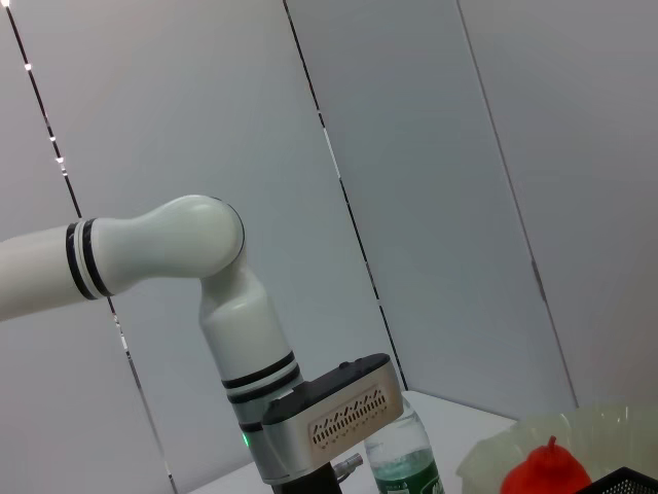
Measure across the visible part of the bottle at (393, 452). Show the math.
Real span ~ 6.0 cm
Edge pixels: (368, 460), (429, 443)
Span in the image = sqrt((429 - 368)**2 + (460 - 443)**2) = 63 px
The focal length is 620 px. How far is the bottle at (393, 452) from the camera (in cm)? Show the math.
Distance from the camera = focal length * real span / span in the image = 620 * 6.0 / 63 = 59.0 cm
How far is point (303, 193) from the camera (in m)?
1.024
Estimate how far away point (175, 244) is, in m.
0.444
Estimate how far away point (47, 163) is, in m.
0.882
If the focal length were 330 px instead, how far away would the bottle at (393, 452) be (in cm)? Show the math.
Distance from the camera = focal length * real span / span in the image = 330 * 6.0 / 63 = 31.4 cm
